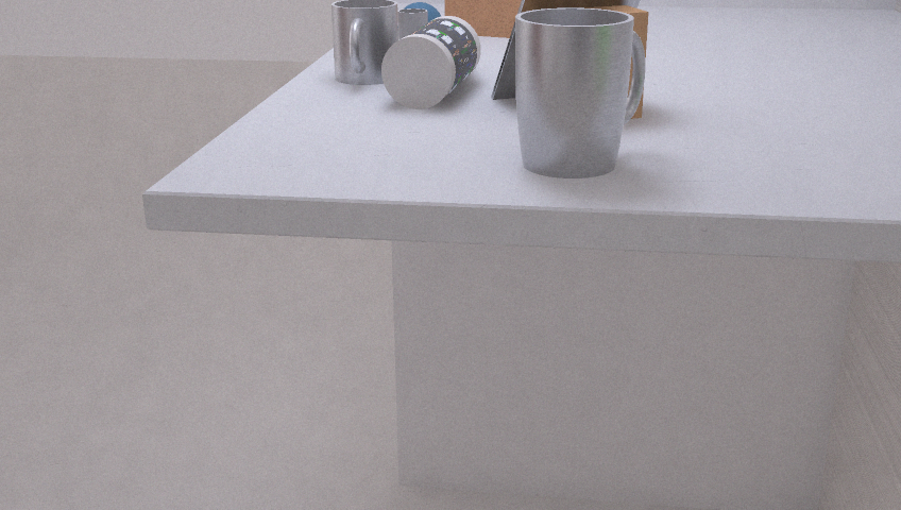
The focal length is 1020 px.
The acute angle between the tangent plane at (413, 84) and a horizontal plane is 90°.
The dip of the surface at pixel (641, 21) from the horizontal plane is 90°.
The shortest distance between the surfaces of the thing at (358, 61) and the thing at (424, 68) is 22 millimetres.
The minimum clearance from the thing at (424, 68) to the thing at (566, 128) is 152 millimetres.
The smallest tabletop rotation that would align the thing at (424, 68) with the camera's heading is 14°.
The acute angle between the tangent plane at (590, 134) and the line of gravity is 5°.
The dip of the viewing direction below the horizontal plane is 22°.
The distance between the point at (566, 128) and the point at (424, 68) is 243 millimetres.
